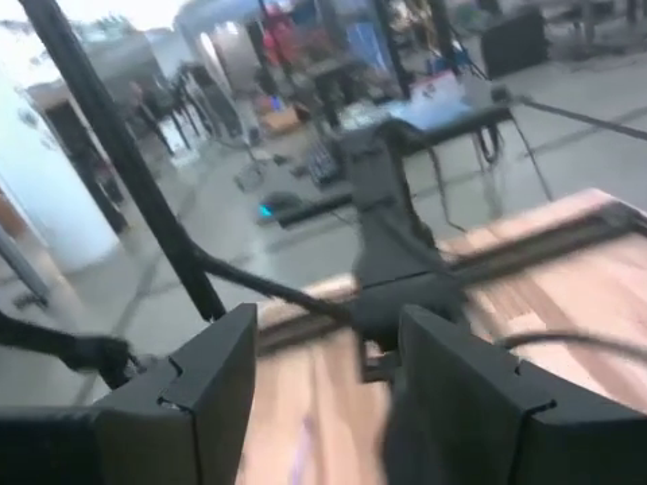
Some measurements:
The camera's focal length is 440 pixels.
### Which one is less deep in the scene, the surface at 3,167 or the surface at 322,398?
The surface at 322,398.

### Depth comparison between the surface at 413,441 and the surface at 272,148: which is farther?
The surface at 272,148.

### Would the surface at 225,30 be more than 8 m from the camera in this shot? Yes or no?
No.

### depth from camera for the surface at 502,372
About 0.07 m.

### Give me the direct distance from the surface at 322,398 to the surface at 3,167.
About 4.12 m.

### Is the surface at 560,162 more distant from the camera than 5 m? Yes or no?
No.

### Could you tell me how far apart the surface at 413,441 and the surface at 560,162 really are?
About 3.10 m.

### What's the 3D distance the surface at 272,148 to the surface at 502,372?
About 4.86 m.

